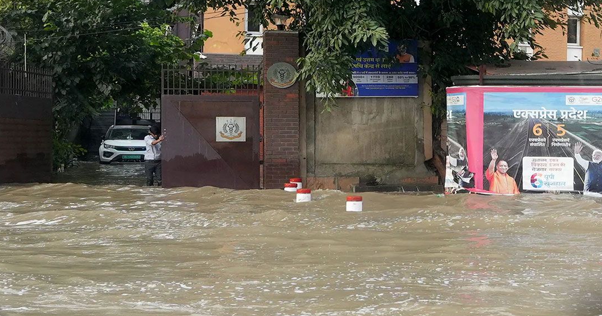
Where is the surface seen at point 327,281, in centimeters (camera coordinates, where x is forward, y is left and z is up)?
(710, -23, -109)

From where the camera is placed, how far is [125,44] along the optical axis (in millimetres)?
19339

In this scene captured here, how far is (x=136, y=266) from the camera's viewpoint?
25.7 feet

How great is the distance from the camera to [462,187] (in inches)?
510

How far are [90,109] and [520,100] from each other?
10856mm

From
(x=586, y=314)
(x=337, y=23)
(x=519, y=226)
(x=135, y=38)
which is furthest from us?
(x=135, y=38)

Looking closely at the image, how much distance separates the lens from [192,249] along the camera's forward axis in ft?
28.7

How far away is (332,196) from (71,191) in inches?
188

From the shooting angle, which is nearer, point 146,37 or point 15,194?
point 15,194

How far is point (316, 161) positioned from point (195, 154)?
2256 mm

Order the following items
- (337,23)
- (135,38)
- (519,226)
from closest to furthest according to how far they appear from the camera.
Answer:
1. (519,226)
2. (337,23)
3. (135,38)

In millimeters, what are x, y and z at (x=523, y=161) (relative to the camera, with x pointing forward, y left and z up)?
(12654, -3514, -57)

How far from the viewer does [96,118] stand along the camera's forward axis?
119ft

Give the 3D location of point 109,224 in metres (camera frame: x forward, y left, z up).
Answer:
(10.58, 2.53, -0.88)

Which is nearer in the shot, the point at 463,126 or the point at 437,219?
the point at 437,219

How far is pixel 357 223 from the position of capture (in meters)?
10.5

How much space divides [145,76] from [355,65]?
277 inches

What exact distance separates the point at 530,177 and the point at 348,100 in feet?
12.6

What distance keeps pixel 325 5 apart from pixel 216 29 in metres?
15.1

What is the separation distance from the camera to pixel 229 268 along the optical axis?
765cm

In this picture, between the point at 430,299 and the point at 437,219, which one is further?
the point at 437,219

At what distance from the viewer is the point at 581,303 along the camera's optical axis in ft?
20.3

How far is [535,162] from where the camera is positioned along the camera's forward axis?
498 inches
